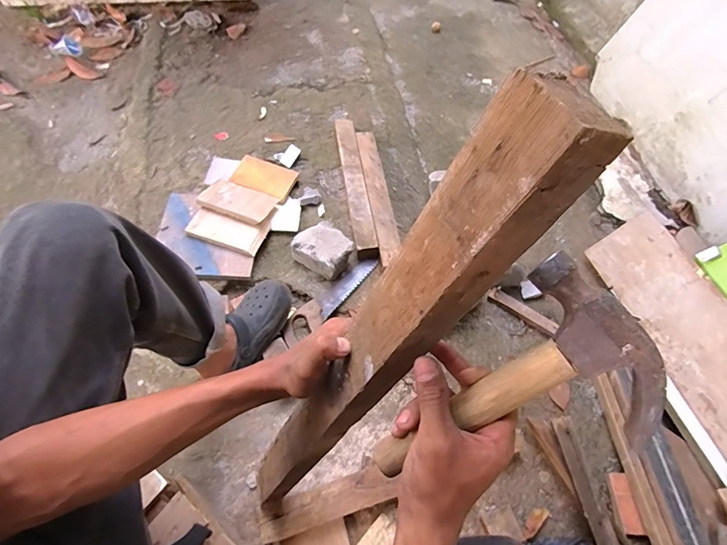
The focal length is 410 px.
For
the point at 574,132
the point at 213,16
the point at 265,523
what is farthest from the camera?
the point at 213,16

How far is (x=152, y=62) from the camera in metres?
1.460

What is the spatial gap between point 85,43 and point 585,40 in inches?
75.61

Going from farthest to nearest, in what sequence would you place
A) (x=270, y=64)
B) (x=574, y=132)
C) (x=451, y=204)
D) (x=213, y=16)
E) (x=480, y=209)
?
(x=213, y=16), (x=270, y=64), (x=451, y=204), (x=480, y=209), (x=574, y=132)

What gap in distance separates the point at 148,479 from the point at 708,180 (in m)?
1.463

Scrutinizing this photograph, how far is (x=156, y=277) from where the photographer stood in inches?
21.23

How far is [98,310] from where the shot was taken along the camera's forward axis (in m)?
0.424

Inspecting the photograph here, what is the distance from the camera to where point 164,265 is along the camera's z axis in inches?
23.02

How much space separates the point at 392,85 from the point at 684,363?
47.39 inches

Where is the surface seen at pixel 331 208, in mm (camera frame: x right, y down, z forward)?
(-89, -179, 1144)

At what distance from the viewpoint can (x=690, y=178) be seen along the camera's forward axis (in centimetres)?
116.6

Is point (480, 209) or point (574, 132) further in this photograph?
point (480, 209)

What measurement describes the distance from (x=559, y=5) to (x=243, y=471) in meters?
2.097

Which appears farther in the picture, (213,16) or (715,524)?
(213,16)

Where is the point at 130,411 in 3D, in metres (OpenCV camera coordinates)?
(-0.210, 0.126, 0.369)

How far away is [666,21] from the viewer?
49.33 inches

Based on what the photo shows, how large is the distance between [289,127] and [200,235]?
509 millimetres

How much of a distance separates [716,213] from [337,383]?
4.012 ft

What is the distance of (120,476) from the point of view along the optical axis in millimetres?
359

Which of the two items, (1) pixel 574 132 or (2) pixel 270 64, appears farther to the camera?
(2) pixel 270 64

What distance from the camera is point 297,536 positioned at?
71.4cm

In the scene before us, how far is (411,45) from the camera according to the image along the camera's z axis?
1.624 metres

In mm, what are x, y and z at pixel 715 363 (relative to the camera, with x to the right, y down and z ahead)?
(711, 184, 825)
